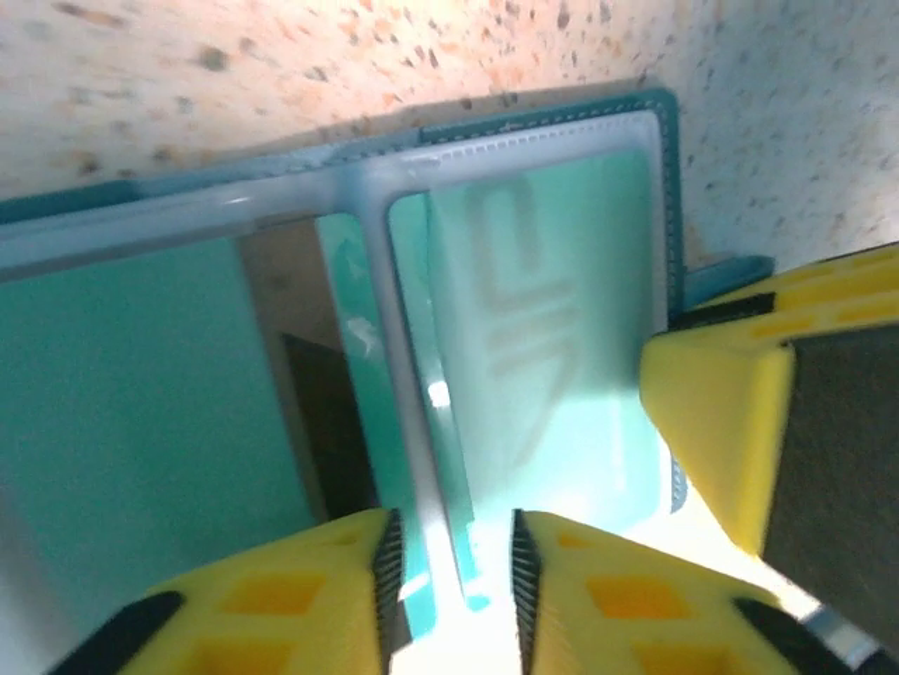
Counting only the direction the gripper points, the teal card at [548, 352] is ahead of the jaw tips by three centimetres.
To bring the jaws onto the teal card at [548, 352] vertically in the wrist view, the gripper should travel two centimetres up.
